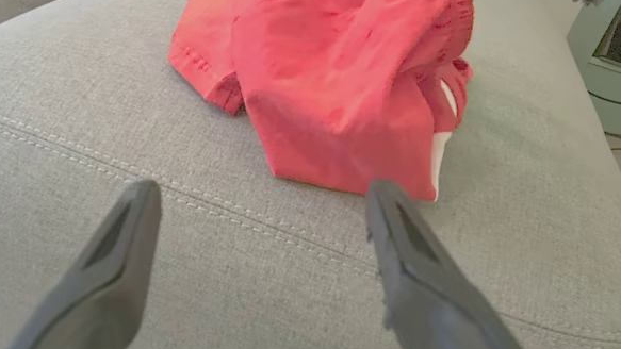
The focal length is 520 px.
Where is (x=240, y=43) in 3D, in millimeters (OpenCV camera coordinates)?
(-39, -73, 281)

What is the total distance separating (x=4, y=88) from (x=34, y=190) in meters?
0.078

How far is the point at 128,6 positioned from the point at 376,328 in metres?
0.319

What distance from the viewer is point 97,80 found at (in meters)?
0.337

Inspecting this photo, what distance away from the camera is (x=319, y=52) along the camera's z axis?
0.275 m

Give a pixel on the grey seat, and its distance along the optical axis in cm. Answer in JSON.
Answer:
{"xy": [195, 266], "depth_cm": 29.7}

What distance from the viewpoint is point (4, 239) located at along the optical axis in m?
0.323

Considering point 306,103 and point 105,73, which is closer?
point 306,103

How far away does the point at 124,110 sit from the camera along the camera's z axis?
324 mm

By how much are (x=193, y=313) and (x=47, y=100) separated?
16.6cm

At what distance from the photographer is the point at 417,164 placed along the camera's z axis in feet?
0.885

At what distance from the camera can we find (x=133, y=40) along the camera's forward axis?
37.4cm

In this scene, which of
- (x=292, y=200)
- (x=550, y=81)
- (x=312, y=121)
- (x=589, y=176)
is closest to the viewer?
(x=312, y=121)

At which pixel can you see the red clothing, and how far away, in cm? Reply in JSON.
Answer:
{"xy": [333, 44], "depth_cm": 27.7}

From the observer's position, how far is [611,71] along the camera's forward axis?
132.8 cm

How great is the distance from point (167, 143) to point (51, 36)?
14.4cm

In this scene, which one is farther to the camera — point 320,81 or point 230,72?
point 230,72

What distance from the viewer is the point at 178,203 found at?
0.300 meters

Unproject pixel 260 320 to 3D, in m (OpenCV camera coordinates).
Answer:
(-0.029, 0.081, 0.297)
